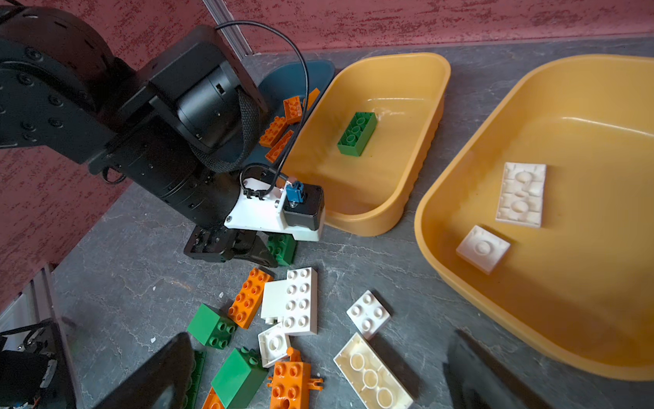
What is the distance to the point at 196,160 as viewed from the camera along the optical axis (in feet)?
0.730

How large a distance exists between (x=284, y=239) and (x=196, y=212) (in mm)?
116

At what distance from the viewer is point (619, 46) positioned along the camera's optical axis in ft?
1.043

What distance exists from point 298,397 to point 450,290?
169 millimetres

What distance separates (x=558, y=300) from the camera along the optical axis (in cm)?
22.1

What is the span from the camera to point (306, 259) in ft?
1.083

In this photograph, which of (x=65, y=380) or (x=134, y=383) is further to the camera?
(x=65, y=380)

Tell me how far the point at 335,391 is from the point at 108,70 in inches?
12.29

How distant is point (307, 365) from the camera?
0.841 feet

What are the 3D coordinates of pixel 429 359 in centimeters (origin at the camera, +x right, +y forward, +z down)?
(8.9, 23.4, 12.6)

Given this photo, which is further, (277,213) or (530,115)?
(530,115)

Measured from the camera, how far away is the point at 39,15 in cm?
15.6

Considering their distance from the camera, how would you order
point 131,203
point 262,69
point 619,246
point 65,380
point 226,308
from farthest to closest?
point 262,69
point 131,203
point 65,380
point 226,308
point 619,246

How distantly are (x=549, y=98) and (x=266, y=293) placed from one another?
1.204ft

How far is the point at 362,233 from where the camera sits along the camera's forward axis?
0.296 m

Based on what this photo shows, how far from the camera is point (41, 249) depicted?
0.565 metres

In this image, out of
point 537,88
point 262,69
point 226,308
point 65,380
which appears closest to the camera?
point 537,88

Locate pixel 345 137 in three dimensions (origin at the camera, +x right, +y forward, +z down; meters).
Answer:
(0.026, 0.386, -0.092)

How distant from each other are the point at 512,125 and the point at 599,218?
0.357 ft

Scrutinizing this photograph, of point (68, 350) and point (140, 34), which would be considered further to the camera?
point (140, 34)

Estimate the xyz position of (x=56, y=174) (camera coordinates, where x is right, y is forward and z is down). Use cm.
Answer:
(-60.5, 54.9, -6.2)

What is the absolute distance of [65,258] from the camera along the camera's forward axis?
560mm

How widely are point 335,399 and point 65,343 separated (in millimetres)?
483
